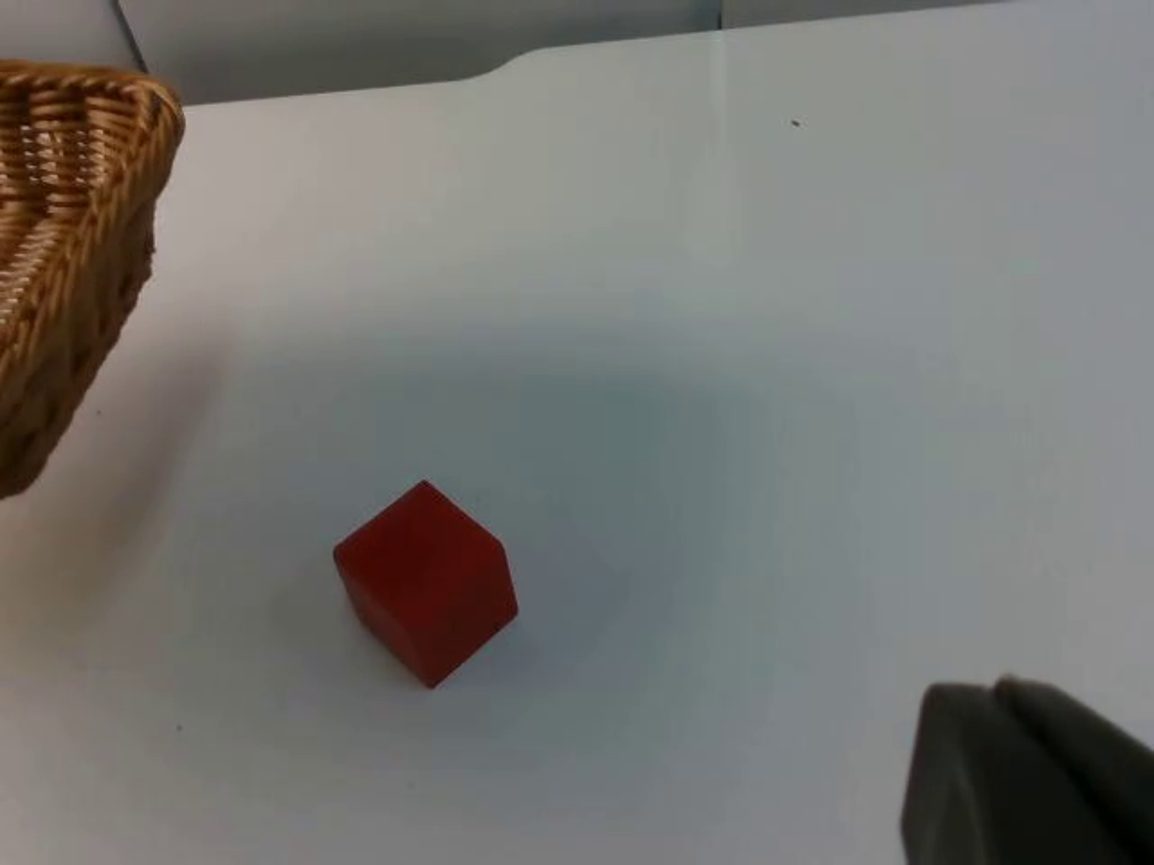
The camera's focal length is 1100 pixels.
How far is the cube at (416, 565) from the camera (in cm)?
44.8
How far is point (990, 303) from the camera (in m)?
0.554
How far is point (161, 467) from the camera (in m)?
0.528
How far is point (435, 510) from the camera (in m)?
0.432
